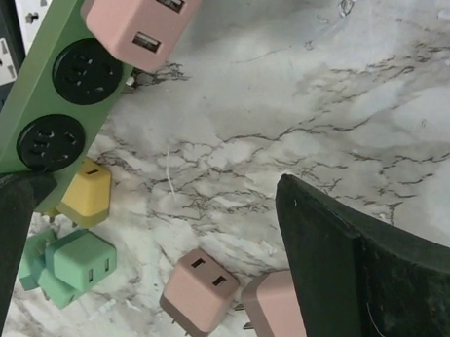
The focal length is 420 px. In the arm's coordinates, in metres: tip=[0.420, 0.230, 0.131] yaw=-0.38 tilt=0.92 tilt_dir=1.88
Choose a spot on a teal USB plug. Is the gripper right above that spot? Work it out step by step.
Teal USB plug: pixel (80, 255)
Going straight down, the gripper lands at: (289, 131)
Offset right in the image ≈ -0.160 m
Offset up in the image ≈ -0.118 m
Image right, in the arm's axes = (cos(yaw), sin(yaw)) = (cos(-0.38), sin(-0.38)) = (0.929, -0.371)
Image up, in the arm's axes = (-sin(yaw), cos(yaw)) = (0.371, 0.929)
Move = offset right * image right + offset up * image up = -0.160 * (0.929, -0.371) + (-0.118) * (0.371, 0.929) = (-0.192, -0.050) m
New position = tip + move = (0.420, 0.230) + (-0.192, -0.050) = (0.228, 0.180) m
Distance to move = sqrt((-0.192)^2 + (-0.050)^2) = 0.198 m
Lined up (within 0.02 m)? 0.198 >= 0.02, so no
